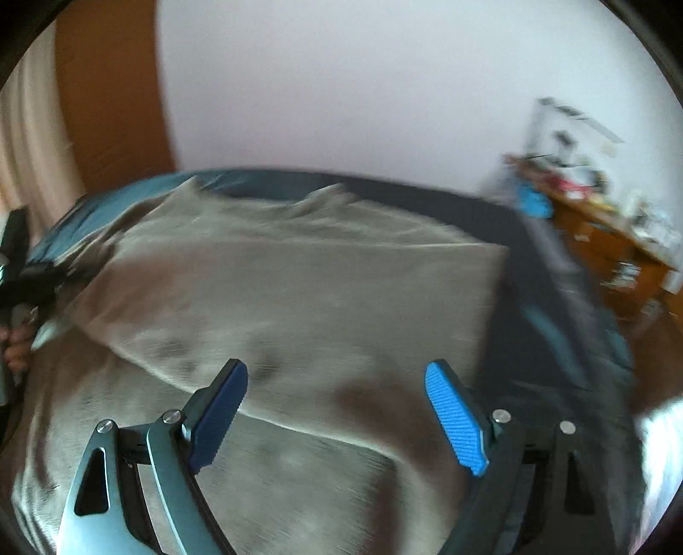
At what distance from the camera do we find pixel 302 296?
20.6 centimetres

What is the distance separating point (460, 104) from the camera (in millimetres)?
991

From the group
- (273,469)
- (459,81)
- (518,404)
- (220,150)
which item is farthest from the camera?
(220,150)

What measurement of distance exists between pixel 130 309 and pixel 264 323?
139 mm

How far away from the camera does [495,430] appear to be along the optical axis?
0.062m

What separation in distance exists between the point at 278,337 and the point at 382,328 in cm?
7.3

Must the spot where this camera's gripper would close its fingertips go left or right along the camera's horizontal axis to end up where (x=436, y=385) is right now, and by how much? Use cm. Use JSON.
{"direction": "right", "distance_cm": 4.0}

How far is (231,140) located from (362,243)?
158.0 cm

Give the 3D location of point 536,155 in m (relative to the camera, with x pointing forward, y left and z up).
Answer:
(1.036, -1.121, 0.766)

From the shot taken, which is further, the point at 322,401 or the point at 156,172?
the point at 156,172

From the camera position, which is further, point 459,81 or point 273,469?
point 459,81

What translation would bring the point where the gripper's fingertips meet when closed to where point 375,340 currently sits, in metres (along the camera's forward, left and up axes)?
(0.048, -0.023, 0.002)

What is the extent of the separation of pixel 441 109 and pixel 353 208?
4.057ft

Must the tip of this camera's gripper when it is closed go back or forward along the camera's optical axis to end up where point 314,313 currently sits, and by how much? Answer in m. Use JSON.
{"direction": "forward", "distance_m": 0.065}

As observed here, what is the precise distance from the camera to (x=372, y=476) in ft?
0.386

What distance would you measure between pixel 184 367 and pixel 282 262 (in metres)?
0.124

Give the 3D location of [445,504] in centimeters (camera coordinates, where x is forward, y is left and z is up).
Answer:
(9.7, -5.7, -11.6)

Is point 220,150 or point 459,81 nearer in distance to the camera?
point 459,81

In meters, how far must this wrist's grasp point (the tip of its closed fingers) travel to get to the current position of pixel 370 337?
0.054

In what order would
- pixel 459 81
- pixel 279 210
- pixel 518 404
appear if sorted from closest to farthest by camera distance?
pixel 518 404
pixel 279 210
pixel 459 81

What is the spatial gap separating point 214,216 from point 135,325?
0.544 feet

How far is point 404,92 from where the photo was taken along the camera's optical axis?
101.8 centimetres

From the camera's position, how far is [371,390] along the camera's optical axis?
147 mm

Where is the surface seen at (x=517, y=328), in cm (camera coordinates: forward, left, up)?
(19.6, -16.0, -3.5)

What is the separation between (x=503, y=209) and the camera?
0.347 metres

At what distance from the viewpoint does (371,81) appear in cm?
100.8

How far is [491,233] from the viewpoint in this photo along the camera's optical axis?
0.297 meters
